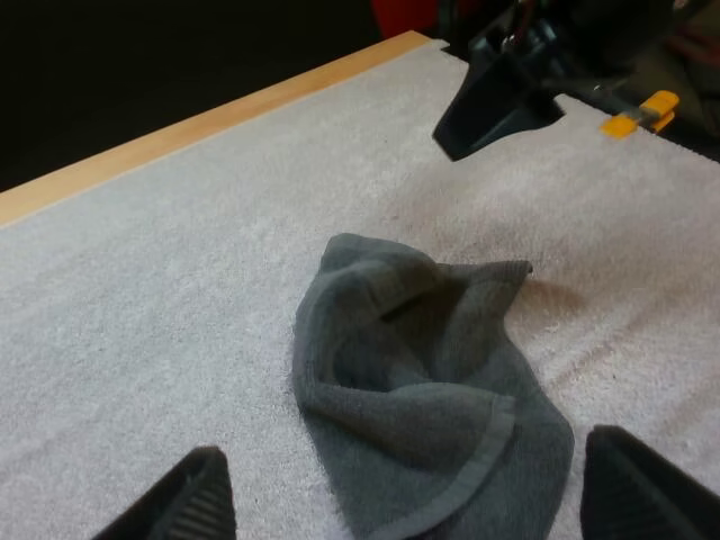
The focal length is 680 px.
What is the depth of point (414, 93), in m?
0.62
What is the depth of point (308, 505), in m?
0.34
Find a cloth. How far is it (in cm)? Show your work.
Location: (451, 444)
Edges: (295, 387), (539, 387)
Size in pixels = 539 - 295 = 244 px
True size ≈ 13.8 cm
Depth = focal length × true size / size in pixels = 680 × 13.8 / 244 = 38.5 cm
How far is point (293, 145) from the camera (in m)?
0.56
